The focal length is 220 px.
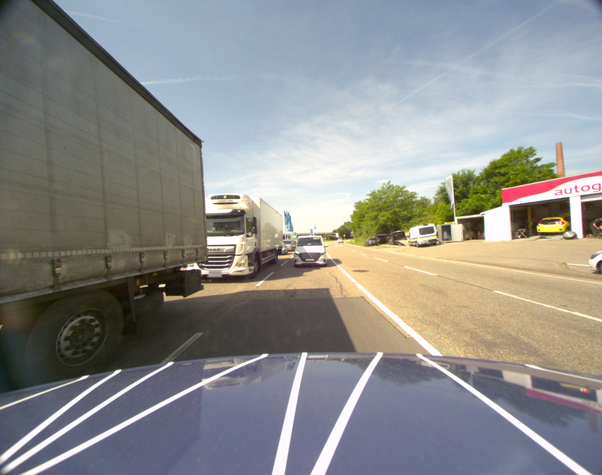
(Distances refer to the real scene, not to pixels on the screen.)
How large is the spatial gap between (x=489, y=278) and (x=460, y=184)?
98.9ft

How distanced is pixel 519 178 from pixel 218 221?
33.8 m

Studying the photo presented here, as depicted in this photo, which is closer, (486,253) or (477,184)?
(486,253)

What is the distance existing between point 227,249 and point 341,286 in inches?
174

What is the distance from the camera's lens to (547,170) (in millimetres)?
25625

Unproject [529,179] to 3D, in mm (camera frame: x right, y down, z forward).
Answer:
(26642, -6786, 25717)

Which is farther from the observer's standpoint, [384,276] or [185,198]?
[384,276]

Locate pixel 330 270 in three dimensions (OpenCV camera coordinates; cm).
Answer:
(164, 186, 1241)

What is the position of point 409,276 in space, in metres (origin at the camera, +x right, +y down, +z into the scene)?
(4.85, 1.77, 9.86)

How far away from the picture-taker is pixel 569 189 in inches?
659

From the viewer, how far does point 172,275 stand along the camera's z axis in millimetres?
4100

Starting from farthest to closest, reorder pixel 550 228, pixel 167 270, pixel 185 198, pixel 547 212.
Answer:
pixel 547 212
pixel 550 228
pixel 185 198
pixel 167 270

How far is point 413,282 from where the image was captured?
862 cm

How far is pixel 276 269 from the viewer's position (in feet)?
43.0

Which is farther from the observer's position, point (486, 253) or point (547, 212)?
point (547, 212)

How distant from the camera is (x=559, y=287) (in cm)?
697

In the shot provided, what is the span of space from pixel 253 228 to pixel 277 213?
7.00 meters

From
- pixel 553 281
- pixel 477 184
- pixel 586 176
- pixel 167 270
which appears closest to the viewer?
pixel 167 270

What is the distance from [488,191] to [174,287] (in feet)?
129

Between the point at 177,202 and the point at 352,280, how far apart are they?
715 centimetres

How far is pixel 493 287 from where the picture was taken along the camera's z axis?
24.2ft

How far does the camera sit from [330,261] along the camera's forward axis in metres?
18.0

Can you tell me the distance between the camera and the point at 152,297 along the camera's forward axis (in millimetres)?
4282
